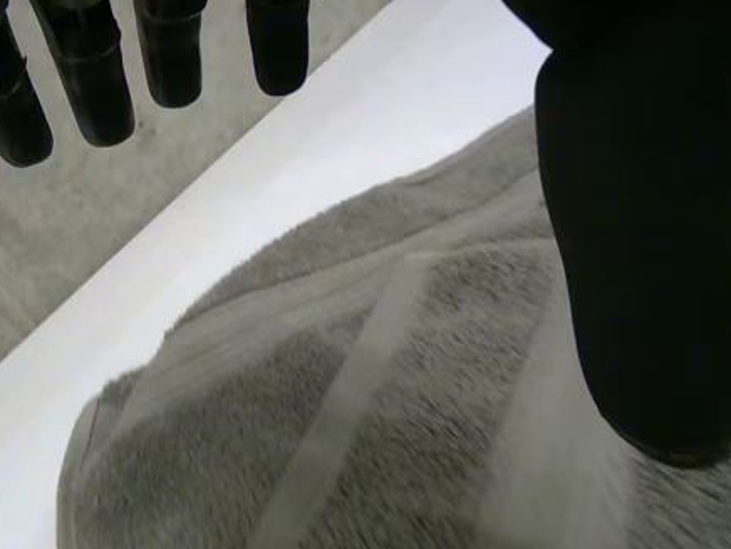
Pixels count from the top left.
Operator: How far does the camera sit from point 161,269?
(a) 52 centimetres
(b) 88 centimetres
Robot: (a)
Operator: Find the distance between point 161,269 and point 227,49.
(a) 316 centimetres
(b) 32 centimetres
(c) 147 centimetres
(d) 68 centimetres
Robot: (b)
Operator: Tell me the distance from the viewpoint to point 76,376.
(a) 179 centimetres
(b) 87 centimetres
(c) 42 centimetres
(d) 370 centimetres
Robot: (c)
Operator: i need the depth for point 34,512
(a) 137 centimetres
(b) 64 centimetres
(c) 30 centimetres
Robot: (c)
Operator: Is point 93,304 nearer the camera than point 227,49, or is it the reverse?
(a) point 93,304
(b) point 227,49
Robot: (a)
Operator: is the camera less than 78 centimetres away from point 300,163
(a) No
(b) Yes
Robot: (b)
Operator: Looking at this photo, what's the depth of point 215,203?
(a) 60 centimetres
(b) 104 centimetres
(c) 34 centimetres
Robot: (a)
